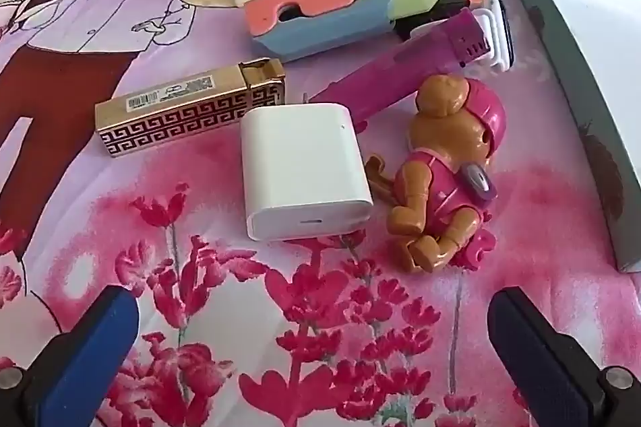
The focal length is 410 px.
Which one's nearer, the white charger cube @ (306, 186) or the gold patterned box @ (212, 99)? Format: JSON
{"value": "white charger cube"}
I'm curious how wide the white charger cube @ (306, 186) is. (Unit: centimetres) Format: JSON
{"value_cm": 3.9}
